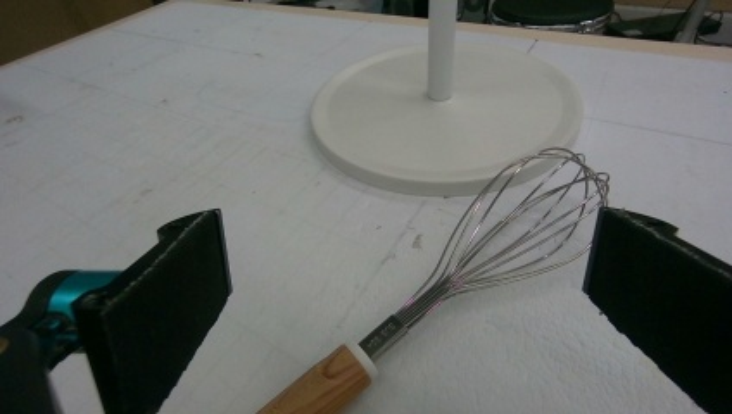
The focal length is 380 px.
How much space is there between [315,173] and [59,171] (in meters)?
0.216

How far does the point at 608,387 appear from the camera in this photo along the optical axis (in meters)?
0.144

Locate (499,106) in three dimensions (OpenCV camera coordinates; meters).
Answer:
(0.100, -0.075, 0.280)

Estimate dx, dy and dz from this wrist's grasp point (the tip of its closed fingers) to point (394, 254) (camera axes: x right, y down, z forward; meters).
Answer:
(0.007, 0.020, 0.094)

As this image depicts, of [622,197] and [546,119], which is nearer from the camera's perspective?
[622,197]

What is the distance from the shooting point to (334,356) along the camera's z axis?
151mm

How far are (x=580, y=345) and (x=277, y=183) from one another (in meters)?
0.199

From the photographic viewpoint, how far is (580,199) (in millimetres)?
213

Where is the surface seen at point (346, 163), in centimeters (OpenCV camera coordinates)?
(-1.3, -3.0, 25.5)

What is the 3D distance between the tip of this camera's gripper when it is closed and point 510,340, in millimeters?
89

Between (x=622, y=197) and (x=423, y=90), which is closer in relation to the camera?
(x=622, y=197)

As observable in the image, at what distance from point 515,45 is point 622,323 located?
1.154 feet

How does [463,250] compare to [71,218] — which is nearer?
[463,250]

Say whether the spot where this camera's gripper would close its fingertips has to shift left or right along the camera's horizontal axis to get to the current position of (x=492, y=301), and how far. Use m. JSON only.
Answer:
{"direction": "right", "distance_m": 0.051}

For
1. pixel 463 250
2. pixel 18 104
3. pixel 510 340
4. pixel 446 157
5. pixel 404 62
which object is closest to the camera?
pixel 510 340

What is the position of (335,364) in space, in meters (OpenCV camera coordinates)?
(-0.012, 0.063, 0.148)

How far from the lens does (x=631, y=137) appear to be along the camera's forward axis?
24.8cm

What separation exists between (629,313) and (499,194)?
5.80 inches

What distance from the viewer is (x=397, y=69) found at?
1.123ft

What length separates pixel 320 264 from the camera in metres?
0.207

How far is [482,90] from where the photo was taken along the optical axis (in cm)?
30.1

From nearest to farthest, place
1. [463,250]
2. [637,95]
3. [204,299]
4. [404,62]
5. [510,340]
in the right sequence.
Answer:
[204,299] < [510,340] < [463,250] < [637,95] < [404,62]

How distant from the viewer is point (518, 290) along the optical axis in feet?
0.581

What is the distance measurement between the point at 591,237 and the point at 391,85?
19.9 centimetres

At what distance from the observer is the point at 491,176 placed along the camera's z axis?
228mm

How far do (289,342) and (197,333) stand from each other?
10.8 cm

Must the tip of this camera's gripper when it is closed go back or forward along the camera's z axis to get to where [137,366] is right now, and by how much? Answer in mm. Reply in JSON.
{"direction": "back", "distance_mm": 54}
